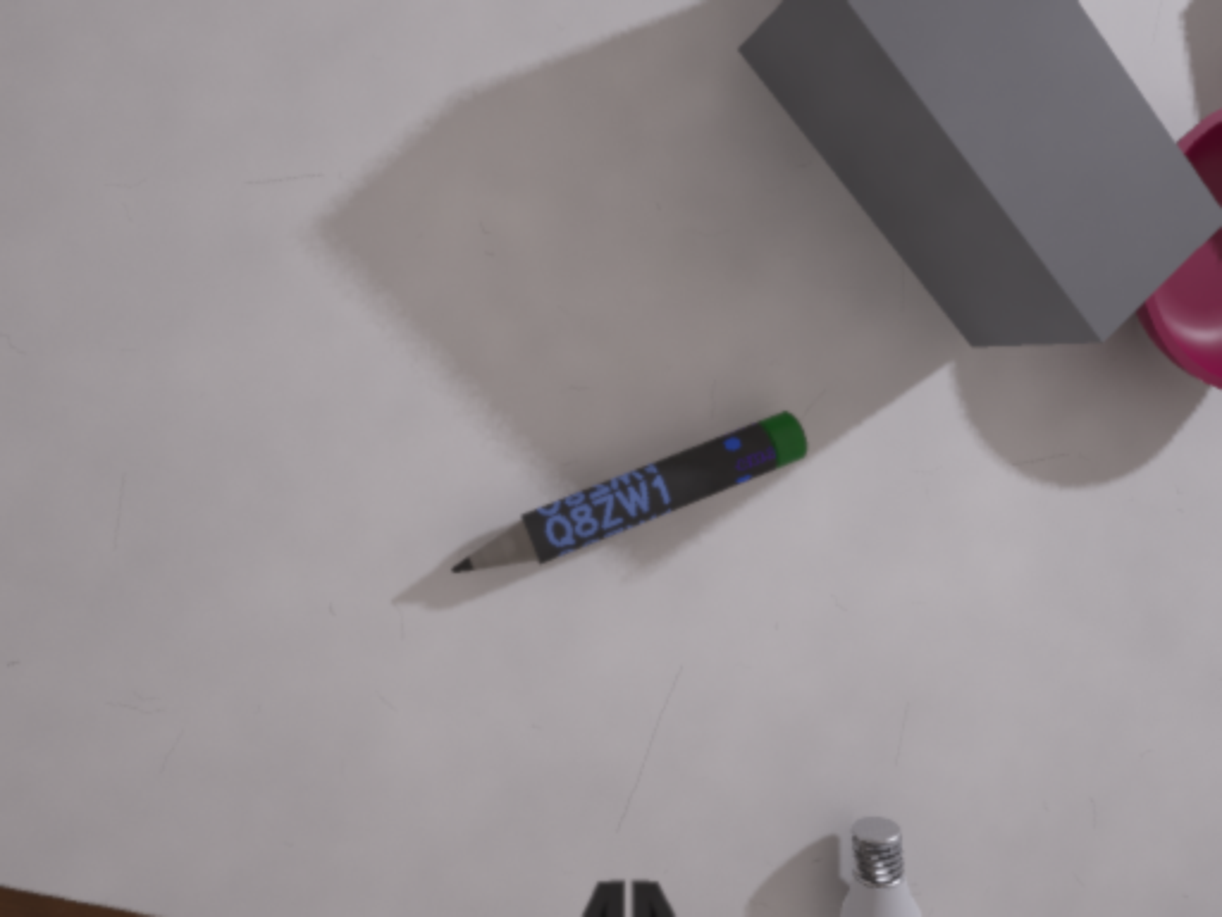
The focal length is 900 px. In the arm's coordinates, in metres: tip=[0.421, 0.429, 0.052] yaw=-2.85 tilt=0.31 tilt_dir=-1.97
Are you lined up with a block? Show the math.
Block: pixel (994, 156)
Spot straight below the gripper: (537, 641)
Error right in the image ≈ 0.096 m
Error up in the image ≈ 0.118 m
Image right, in the arm's axes = (cos(yaw), sin(yaw)) = (cos(-2.85), sin(-2.85)) = (-0.958, -0.287)
Image up, in the arm's axes = (-sin(yaw), cos(yaw)) = (0.287, -0.958)
Move = error right × image right + error up × image up = 0.096 × (-0.958, -0.287) + 0.118 × (0.287, -0.958) = (-0.058, -0.141) m
Goal = tip + move = (0.421, 0.429) + (-0.058, -0.141) = (0.363, 0.288) m
Distance to move = √((-0.058)² + (-0.141)²) = 0.152 m
Lined up (within 0.02 m)? 0.152 ≥ 0.02, so no
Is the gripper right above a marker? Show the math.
Marker: pixel (643, 495)
Spot straight below the gripper: (537, 641)
Error right in the image ≈ 0.026 m
Error up in the image ≈ 0.041 m
Image right, in the arm's axes = (cos(yaw), sin(yaw)) = (cos(-2.85), sin(-2.85)) = (-0.958, -0.287)
Image up, in the arm's axes = (-sin(yaw), cos(yaw)) = (0.287, -0.958)
Move = error right × image right + error up × image up = 0.026 × (-0.958, -0.287) + 0.041 × (0.287, -0.958) = (-0.013, -0.047) m
Goal = tip + move = (0.421, 0.429) + (-0.013, -0.047) = (0.408, 0.382) m
Distance to move = √((-0.013)² + (-0.047)²) = 0.049 m
Lined up (within 0.02 m)? 0.049 ≥ 0.02, so no
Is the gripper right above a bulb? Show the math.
Bulb: pixel (879, 872)
Spot straight below the gripper: (537, 641)
Error right in the image ≈ 0.091 m
Error up in the image ≈ -0.066 m
Image right, in the arm's axes = (cos(yaw), sin(yaw)) = (cos(-2.85), sin(-2.85)) = (-0.958, -0.287)
Image up, in the arm's axes = (-sin(yaw), cos(yaw)) = (0.287, -0.958)
Move = error right × image right + error up × image up = 0.091 × (-0.958, -0.287) + (-0.066) × (0.287, -0.958) = (-0.106, 0.037) m
Goal = tip + move = (0.421, 0.429) + (-0.106, 0.037) = (0.315, 0.466) m
Distance to move = √((-0.106)² + 0.037²) = 0.112 m
Lined up (within 0.02 m)? 0.112 ≥ 0.02, so no
